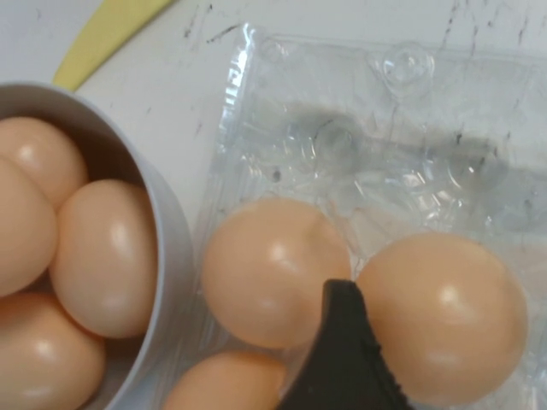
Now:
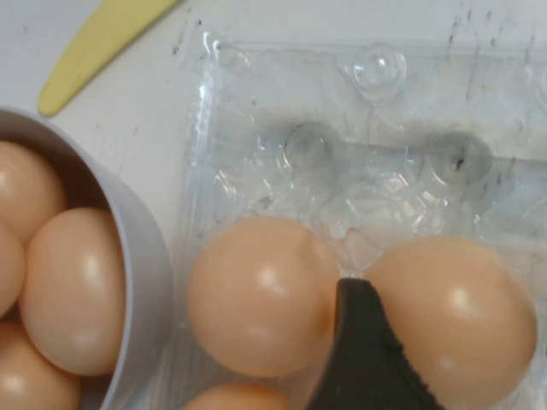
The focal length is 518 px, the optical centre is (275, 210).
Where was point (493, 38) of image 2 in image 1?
[521, 49]
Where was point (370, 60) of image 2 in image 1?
[400, 58]
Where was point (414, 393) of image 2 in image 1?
on the gripper
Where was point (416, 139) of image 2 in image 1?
[438, 140]
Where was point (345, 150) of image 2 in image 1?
[369, 145]
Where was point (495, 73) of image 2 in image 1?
[519, 83]
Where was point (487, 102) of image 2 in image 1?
[509, 110]
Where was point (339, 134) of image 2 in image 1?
[364, 129]
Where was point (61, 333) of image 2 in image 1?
[92, 293]
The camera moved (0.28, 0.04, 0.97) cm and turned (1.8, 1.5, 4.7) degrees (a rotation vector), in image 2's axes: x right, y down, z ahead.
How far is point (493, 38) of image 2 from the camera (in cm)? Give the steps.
In image 1: (521, 49)
Lens distortion: small
Corrected for the turn = (521, 49) rotated by (-1.8, -1.5, -4.7) degrees = (489, 50)
Parallax in y = 50 - 38 = 12 px
Pixels from centre = 50 - 210 = -160 px
Depth = (focal length · move down - pixels from centre · move ahead) / parallax = (518 · 0.04 - (-160) · 0.97) / 12 = (20.72 - (-155.2)) / 12 = 175.92 / 12 = 14.7 cm
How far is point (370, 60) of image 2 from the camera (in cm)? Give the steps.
In image 1: (400, 58)
Lens distortion: small
Corrected for the turn = (400, 58) rotated by (-1.8, -1.5, -4.7) degrees = (373, 67)
Parallax in y = 67 - 60 = 7 px, too small to triangulate
Depth by eye ≈ 16.7 cm
